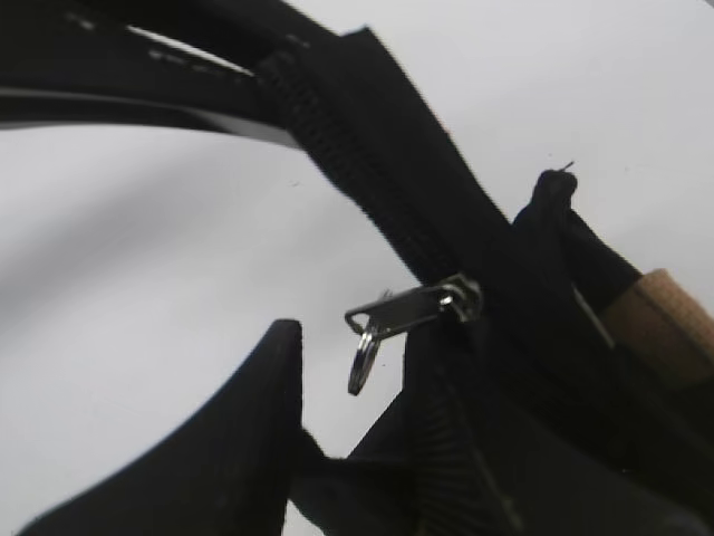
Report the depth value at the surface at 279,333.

Roughly 0.108 m

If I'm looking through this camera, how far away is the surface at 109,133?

Roughly 0.447 m

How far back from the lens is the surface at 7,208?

Roughly 0.429 m

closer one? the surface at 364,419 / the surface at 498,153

The surface at 364,419

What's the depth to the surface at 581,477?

Roughly 0.065 m

